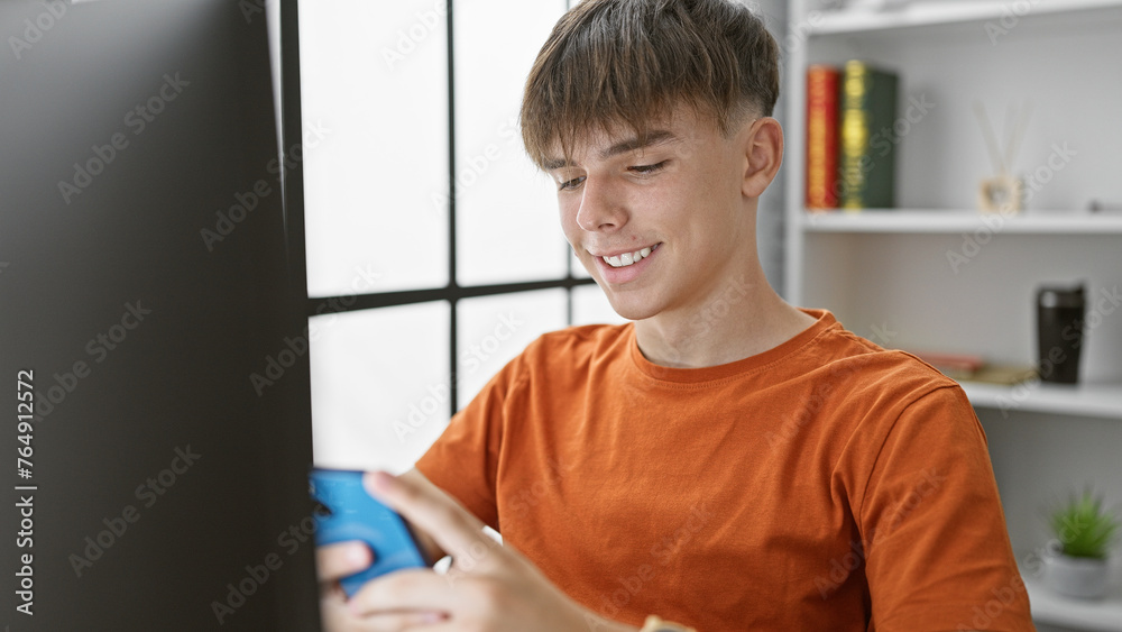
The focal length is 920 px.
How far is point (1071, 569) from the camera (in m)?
1.888
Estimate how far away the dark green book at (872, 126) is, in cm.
212.7
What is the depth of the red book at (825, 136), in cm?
213.1
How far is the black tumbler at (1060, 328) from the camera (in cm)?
193.8
